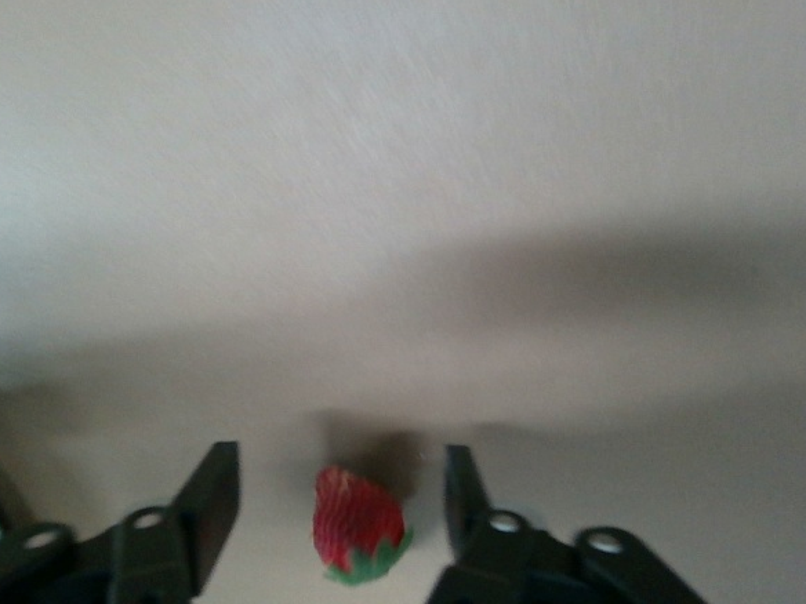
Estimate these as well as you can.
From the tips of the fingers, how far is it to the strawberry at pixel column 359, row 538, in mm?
21 mm
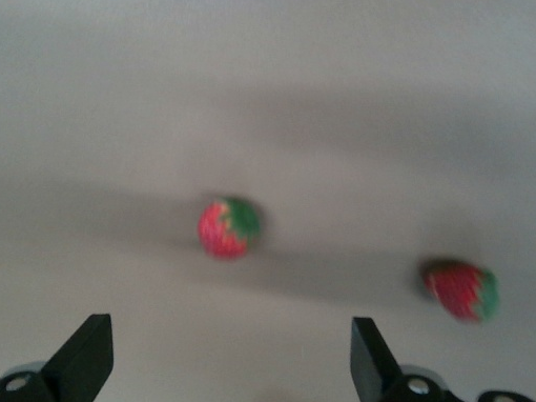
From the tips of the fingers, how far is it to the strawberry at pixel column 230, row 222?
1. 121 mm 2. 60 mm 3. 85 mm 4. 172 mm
2. 60 mm
